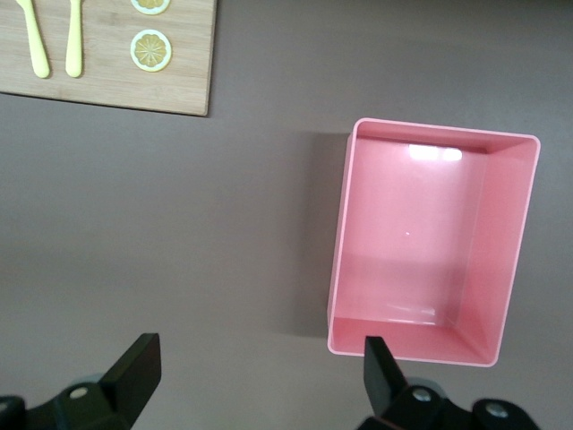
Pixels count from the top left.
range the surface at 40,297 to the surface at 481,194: 73.4 centimetres.
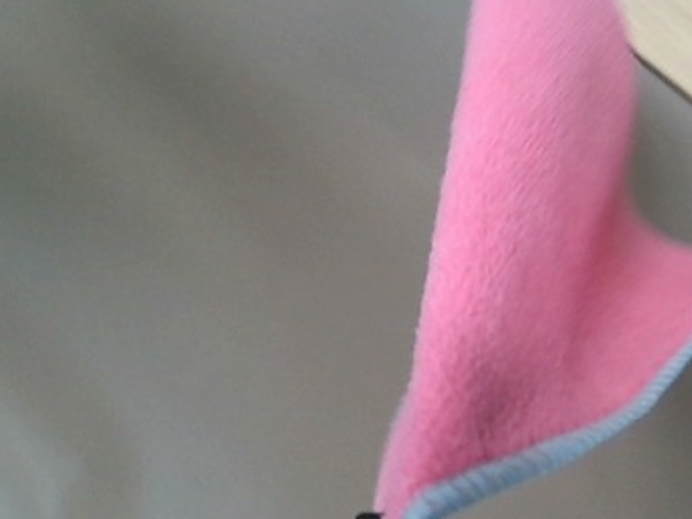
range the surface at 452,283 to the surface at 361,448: 43.8 centimetres.
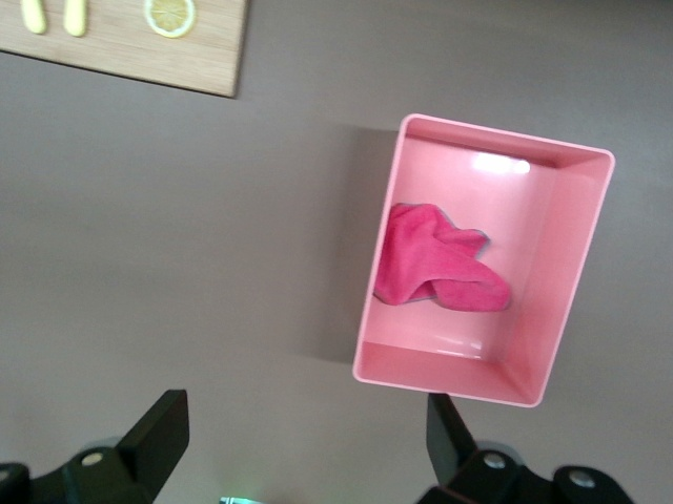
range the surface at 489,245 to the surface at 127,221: 50.0 centimetres.
